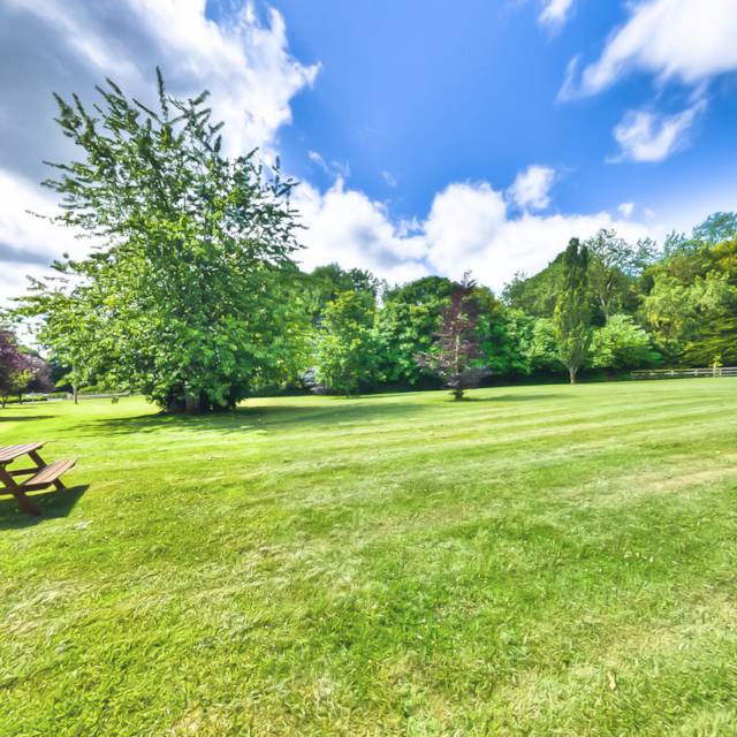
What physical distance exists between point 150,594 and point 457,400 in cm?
1606

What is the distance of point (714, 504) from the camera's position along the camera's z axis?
11.6ft

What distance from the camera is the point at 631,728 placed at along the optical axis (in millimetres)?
1440

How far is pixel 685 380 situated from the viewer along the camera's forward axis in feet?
94.0

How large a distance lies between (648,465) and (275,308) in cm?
1147

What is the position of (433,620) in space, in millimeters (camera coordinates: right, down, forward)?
(414, 1602, 2070)

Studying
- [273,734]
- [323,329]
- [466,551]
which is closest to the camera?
[273,734]

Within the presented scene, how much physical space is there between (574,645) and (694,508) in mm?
2802

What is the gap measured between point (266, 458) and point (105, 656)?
3.93 m

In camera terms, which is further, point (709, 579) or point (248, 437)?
point (248, 437)

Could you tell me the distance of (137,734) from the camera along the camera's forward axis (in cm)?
145

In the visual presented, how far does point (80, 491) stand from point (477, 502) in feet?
17.1

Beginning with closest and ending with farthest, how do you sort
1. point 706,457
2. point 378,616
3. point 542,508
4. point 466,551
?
point 378,616, point 466,551, point 542,508, point 706,457

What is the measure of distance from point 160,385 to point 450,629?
12665mm

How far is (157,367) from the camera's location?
12.1 m

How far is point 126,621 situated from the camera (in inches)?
83.6

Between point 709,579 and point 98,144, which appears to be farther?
point 98,144

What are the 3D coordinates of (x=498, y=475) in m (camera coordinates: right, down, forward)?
(1.84, 1.52, 4.62)

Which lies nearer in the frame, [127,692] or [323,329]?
[127,692]

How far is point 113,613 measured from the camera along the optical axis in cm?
219

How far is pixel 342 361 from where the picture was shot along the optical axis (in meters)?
25.2

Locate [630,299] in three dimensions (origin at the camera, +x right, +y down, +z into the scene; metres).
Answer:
(36.54, -9.56, 45.34)

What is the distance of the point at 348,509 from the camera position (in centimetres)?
367
